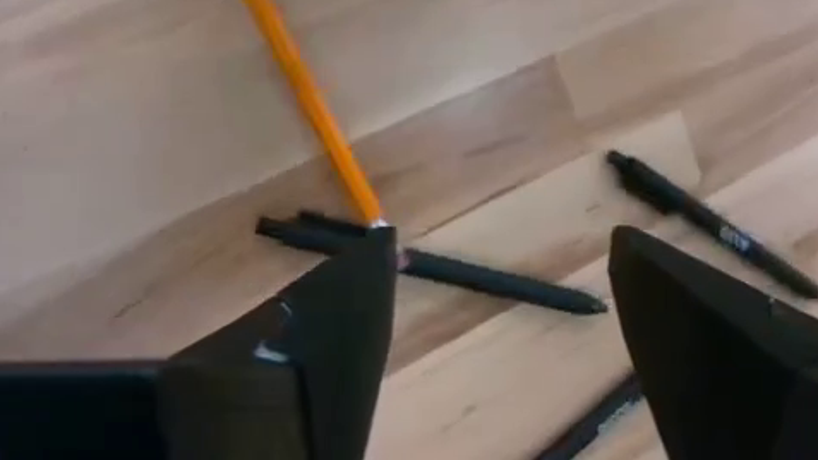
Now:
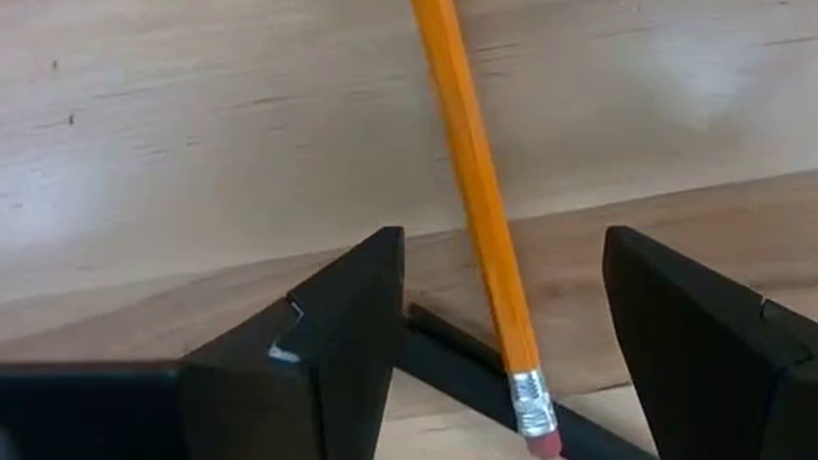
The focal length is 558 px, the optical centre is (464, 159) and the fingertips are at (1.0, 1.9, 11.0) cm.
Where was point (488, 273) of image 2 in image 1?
[344, 177]
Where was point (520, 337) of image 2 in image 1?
[372, 205]
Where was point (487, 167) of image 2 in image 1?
[326, 111]
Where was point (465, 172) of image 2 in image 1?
[314, 116]
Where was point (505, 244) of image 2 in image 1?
[348, 153]
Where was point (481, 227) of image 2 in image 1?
[333, 150]
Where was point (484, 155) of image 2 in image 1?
[322, 104]
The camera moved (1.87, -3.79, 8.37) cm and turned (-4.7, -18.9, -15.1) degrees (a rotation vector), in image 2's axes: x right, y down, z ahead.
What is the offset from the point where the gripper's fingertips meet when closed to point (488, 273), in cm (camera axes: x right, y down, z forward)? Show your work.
Match in image 1: (344, 177)
Lens distortion: small
With the camera's turn undone = (344, 177) rotated by (4.7, 18.9, 15.1) degrees = (534, 124)
Shift in y = 124 - 273 = -149 px
Pixels from centre = 124 - 159 = -35 px
Depth = (focal length * move down - pixels from centre * move ahead) / shift = (558 * (-3.79) - (-35) * 8.37) / (-149) = (-2114.82 - (-292.95)) / (-149) = -1821.87 / (-149) = 12.2 cm
Right of the camera = (x - centre x) * depth / focal length = (488 - 464) * 12.2 / 558 = 0.5 cm
Down from the camera = (y - centre y) * depth / focal length = (273 - 159) * 12.2 / 558 = 2.5 cm
Offset = (right, down, depth) - fingertips = (0.5, 2.5, 12.2) - (1.0, 1.9, 11.0) = (-0.5, 0.6, 1.2) cm
Is that point where the fingertips would close? maybe
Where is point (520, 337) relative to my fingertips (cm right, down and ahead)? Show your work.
Match in image 1: (372, 205)
Lens distortion: small
With the camera's turn undone = (372, 205) rotated by (4.7, 18.9, 15.1) degrees = (553, 158)
Shift in y = 158 - 337 = -179 px
Pixels from centre = 158 - 159 = -1 px
Depth = (focal length * move down - pixels from centre * move ahead) / shift = (558 * (-3.79) - (-1) * 8.37) / (-179) = (-2114.82 - (-8.37)) / (-179) = -2106.45 / (-179) = 11.8 cm
Right of the camera = (x - centre x) * depth / focal length = (520 - 464) * 11.8 / 558 = 1.2 cm
Down from the camera = (y - centre y) * depth / focal length = (337 - 159) * 11.8 / 558 = 3.8 cm
Offset = (right, down, depth) - fingertips = (1.2, 3.8, 11.8) - (1.0, 1.9, 11.0) = (0.2, 1.9, 0.8) cm
Is that point where the fingertips would close? no
